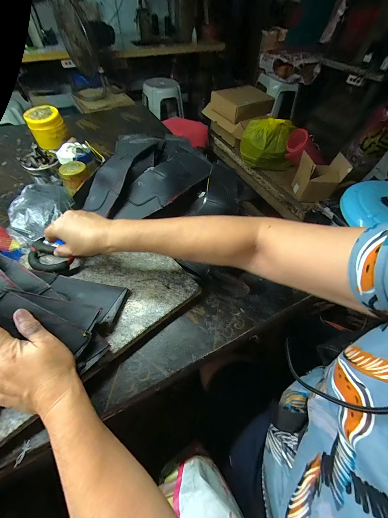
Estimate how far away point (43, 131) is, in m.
0.62
